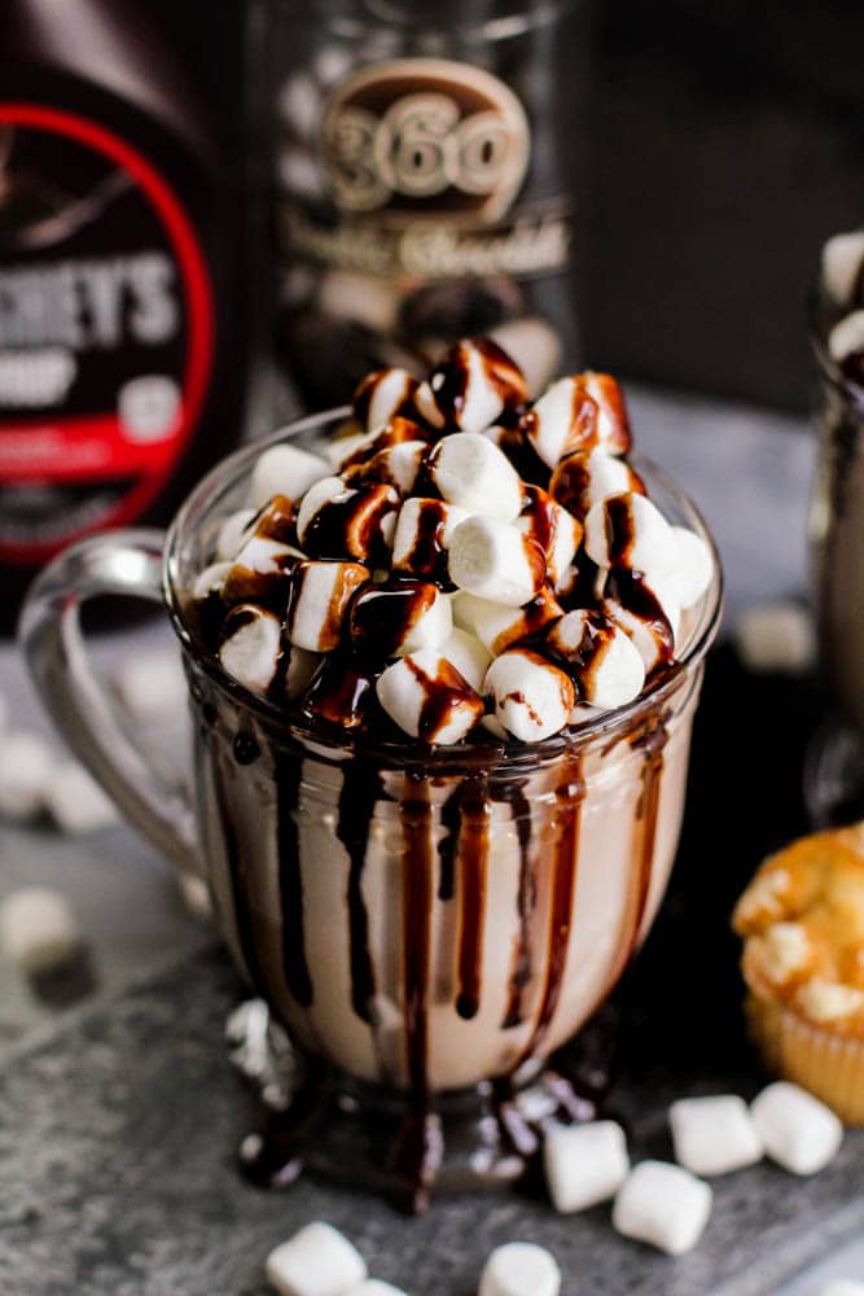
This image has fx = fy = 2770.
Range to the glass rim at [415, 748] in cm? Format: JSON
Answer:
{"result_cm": 41.2}
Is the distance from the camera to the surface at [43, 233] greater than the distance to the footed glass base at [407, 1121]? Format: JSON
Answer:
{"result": true}
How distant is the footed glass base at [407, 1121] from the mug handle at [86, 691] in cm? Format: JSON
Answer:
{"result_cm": 9.4}
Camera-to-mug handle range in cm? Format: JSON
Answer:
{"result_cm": 47.9}
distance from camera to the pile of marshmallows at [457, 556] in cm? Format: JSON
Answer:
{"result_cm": 41.5}
